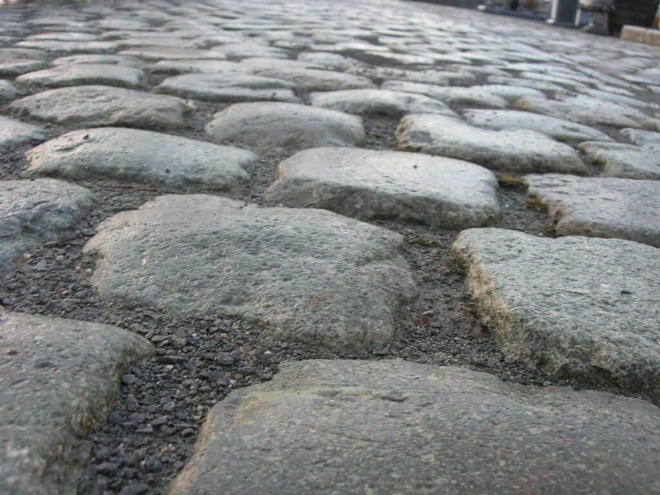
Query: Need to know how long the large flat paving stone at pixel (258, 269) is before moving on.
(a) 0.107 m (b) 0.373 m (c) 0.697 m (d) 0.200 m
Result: d
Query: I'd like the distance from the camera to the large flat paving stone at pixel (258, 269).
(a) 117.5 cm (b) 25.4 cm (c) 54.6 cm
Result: c
